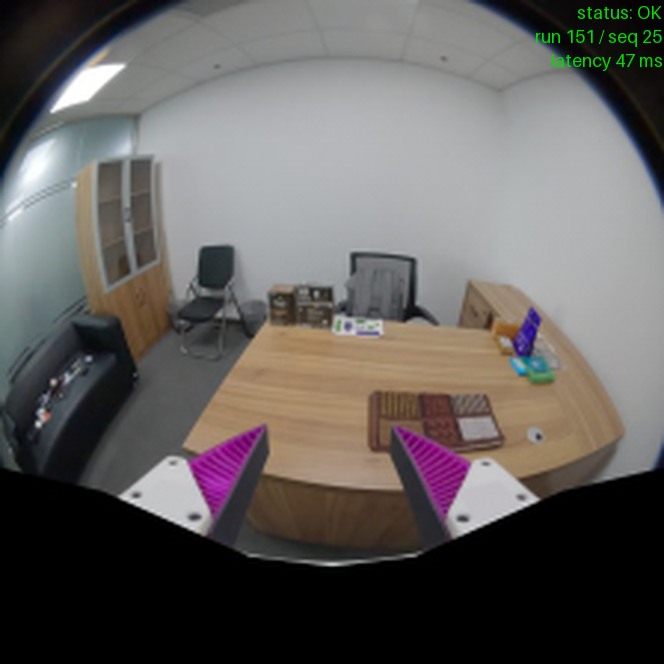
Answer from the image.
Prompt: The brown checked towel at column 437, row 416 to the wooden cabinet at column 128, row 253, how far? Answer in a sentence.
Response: The real-world distance between the brown checked towel at column 437, row 416 and the wooden cabinet at column 128, row 253 is approximately 235 cm.

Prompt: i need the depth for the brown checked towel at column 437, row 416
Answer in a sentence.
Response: From where the picture was taken, the brown checked towel at column 437, row 416 is about 60 cm away.

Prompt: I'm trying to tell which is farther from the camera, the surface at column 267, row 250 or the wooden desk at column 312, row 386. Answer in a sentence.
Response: Between the surface at column 267, row 250 and the wooden desk at column 312, row 386, the object deeper in the scene is the surface at column 267, row 250.

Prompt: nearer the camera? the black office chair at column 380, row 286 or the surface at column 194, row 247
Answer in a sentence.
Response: Between the black office chair at column 380, row 286 and the surface at column 194, row 247, the one more in the foreground is the black office chair at column 380, row 286.

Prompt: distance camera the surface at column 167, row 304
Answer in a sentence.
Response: The range from the camera to the surface at column 167, row 304 is 226 cm.

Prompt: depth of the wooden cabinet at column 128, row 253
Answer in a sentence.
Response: The camera depth at the wooden cabinet at column 128, row 253 is 157 cm.

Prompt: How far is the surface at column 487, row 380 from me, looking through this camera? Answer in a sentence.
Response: The distance between the lens and the surface at column 487, row 380 is 74 cm.

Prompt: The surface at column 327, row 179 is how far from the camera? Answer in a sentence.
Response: In this image, the depth of the surface at column 327, row 179 is roughly 169 cm.

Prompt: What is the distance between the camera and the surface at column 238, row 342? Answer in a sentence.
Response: Along the camera's viewing axis, the surface at column 238, row 342 is 221 cm out.

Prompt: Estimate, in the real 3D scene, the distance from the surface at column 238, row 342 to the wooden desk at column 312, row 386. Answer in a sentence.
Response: A straight line from the surface at column 238, row 342 to the wooden desk at column 312, row 386 would be 168 cm long.

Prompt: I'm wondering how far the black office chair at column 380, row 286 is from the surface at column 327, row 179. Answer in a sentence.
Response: The direct distance between the surface at column 327, row 179 and the black office chair at column 380, row 286 works out to 96 cm.

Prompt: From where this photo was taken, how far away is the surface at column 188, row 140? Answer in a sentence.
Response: The photo places the surface at column 188, row 140 at a depth of 150 cm.

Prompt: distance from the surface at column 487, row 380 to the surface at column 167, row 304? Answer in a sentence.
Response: From the surface at column 487, row 380 to the surface at column 167, row 304 it is 272 cm.

